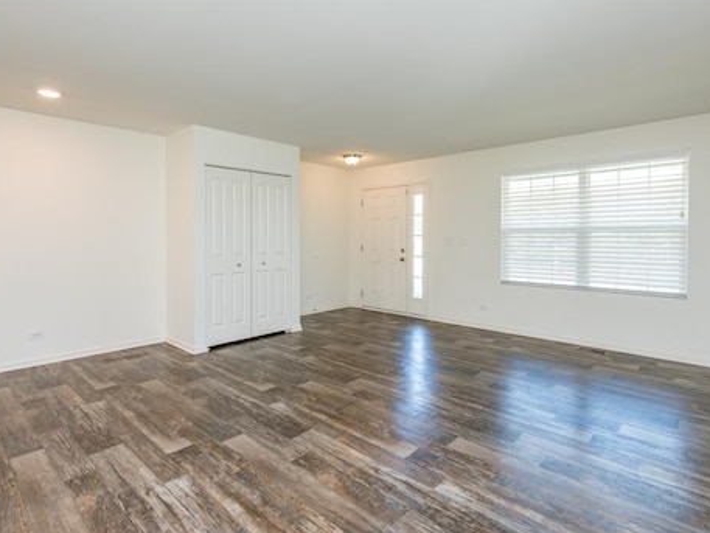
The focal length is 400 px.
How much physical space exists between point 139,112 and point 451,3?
3.30 meters

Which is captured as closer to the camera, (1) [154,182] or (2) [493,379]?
(2) [493,379]

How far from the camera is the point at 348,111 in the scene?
3.97m

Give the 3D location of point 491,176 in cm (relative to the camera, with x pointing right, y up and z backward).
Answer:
(196, 133, -590)

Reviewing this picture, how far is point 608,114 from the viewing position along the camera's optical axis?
427 centimetres

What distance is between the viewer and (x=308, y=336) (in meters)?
5.50

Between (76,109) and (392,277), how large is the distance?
16.7ft

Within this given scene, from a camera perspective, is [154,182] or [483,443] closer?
[483,443]

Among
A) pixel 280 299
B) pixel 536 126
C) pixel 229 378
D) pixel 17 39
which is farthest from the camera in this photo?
pixel 280 299

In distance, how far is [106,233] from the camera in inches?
179

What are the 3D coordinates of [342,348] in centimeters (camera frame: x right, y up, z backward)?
(-17, -98, -491)

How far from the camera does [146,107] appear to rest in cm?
381

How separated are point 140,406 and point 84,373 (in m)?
1.20

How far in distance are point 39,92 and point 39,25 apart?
142 centimetres

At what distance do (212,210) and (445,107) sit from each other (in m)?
2.89

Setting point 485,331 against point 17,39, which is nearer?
point 17,39

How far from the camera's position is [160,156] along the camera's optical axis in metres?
4.94

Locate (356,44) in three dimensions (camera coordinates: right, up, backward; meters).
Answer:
(0.00, 1.48, -2.59)

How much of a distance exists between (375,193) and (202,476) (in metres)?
5.67

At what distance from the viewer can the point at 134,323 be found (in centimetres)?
484

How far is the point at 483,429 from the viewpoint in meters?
2.97

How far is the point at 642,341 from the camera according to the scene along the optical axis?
486 cm

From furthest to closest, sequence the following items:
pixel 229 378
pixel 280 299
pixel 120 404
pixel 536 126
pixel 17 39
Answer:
pixel 280 299
pixel 536 126
pixel 229 378
pixel 120 404
pixel 17 39
